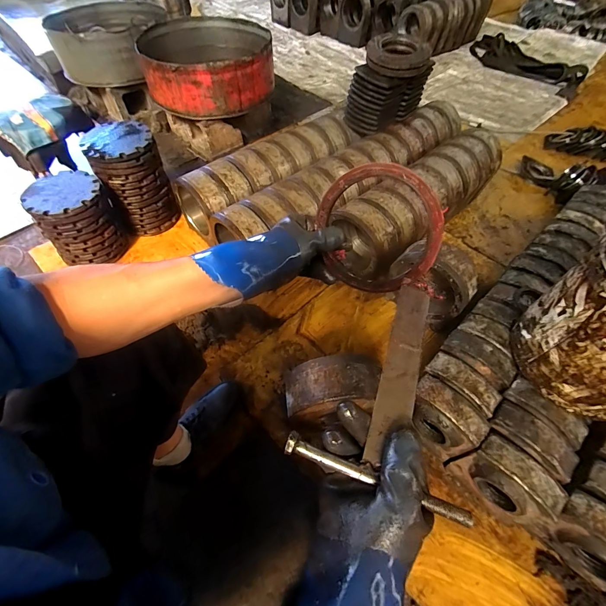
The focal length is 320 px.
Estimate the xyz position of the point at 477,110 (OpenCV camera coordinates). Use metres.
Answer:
(0.978, -1.083, 1.786)

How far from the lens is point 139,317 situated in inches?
14.30

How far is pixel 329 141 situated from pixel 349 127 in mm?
97

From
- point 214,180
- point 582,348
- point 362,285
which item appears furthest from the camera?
point 214,180

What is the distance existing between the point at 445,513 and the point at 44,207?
3.836ft

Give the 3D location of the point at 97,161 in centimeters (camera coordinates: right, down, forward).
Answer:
(-61.9, -42.8, 96.1)

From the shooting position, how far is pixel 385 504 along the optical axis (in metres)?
0.228

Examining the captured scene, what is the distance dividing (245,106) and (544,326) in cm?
136.9

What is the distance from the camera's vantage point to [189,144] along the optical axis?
1.568 m

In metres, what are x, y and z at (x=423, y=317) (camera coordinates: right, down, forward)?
(0.137, 0.016, 0.362)

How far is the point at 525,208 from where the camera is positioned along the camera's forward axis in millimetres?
1311

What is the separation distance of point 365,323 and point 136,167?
885 millimetres

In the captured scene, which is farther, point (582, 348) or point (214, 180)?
point (214, 180)

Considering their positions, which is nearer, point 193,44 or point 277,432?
point 277,432

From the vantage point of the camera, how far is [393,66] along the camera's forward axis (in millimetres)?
1057

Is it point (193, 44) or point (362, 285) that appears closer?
point (362, 285)

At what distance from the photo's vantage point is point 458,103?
1.854 m

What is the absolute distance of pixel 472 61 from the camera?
2183 mm

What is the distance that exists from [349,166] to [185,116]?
77.3 cm

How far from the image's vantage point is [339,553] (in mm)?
227

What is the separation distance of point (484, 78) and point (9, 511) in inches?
109.24

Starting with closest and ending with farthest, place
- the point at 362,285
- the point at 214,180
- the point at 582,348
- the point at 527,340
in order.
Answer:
the point at 362,285, the point at 582,348, the point at 527,340, the point at 214,180

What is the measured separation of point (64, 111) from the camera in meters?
1.122
